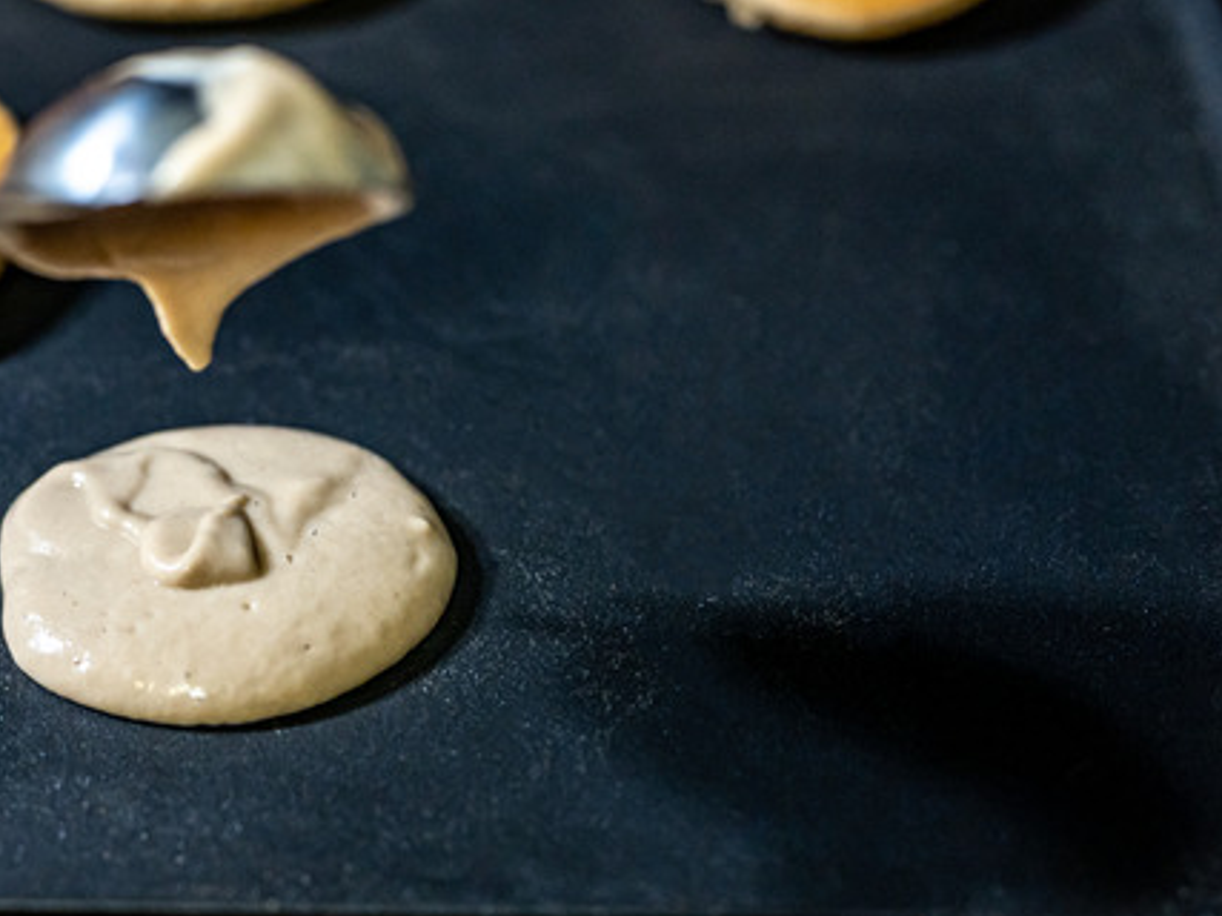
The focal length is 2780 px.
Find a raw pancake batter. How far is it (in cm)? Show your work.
Pixel: (218, 576)
Opposite edges: (7, 588), (453, 559)
Span in the image = √((453 - 7)² + (588 - 559)²) = 447 px
Real span ≈ 7.4 cm
Depth = focal length × real span / span in the image = 2780 × 7.4 / 447 = 46.0 cm
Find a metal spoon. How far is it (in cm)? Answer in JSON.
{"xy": [93, 161], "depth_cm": 42.7}
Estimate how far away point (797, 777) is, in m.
0.443
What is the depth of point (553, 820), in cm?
43.6
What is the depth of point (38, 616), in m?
0.458
